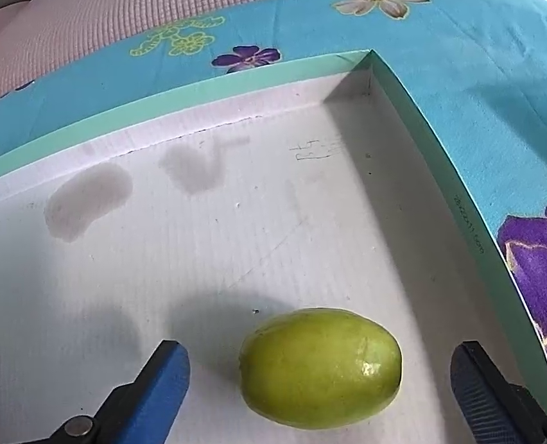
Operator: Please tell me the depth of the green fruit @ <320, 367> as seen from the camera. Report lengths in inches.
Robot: 4.1 in
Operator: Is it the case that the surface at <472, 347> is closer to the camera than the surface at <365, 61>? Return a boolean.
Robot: true
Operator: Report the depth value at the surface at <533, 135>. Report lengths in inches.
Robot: 7.1 in
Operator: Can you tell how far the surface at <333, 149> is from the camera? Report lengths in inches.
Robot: 7.7 in
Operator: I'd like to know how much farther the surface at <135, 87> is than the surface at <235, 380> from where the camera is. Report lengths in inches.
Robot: 4.8 in
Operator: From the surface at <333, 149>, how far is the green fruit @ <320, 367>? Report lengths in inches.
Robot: 4.8 in
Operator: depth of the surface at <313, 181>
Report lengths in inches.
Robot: 7.3 in
